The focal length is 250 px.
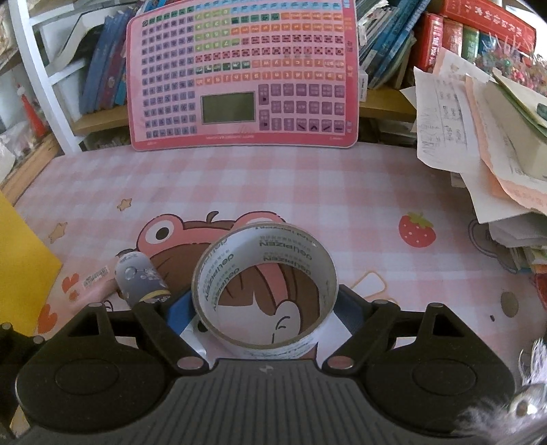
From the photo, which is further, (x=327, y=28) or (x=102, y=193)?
(x=102, y=193)

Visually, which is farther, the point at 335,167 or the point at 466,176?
the point at 335,167

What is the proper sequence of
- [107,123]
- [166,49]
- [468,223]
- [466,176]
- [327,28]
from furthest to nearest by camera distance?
[107,123]
[166,49]
[327,28]
[468,223]
[466,176]

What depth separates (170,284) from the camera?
7.51 inches

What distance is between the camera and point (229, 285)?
0.19 meters

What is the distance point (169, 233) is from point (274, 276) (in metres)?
0.11

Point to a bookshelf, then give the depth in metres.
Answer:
[386,99], 0.287 metres

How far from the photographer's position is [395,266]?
0.594 ft

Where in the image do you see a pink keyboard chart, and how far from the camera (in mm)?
(243, 75), 266 mm

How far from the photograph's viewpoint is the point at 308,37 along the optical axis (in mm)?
231

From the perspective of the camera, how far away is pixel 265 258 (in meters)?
0.18

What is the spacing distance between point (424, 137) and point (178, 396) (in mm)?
231

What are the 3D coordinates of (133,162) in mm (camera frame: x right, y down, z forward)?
(-187, -94, 320)

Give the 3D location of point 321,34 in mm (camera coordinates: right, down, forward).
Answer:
(65, -223, 226)

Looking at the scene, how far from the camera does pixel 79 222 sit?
0.832 feet

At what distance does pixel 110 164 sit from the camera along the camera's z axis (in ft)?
1.07

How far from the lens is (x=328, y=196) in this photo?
9.29 inches

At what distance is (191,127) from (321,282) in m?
0.27

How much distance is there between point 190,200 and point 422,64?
0.36 m
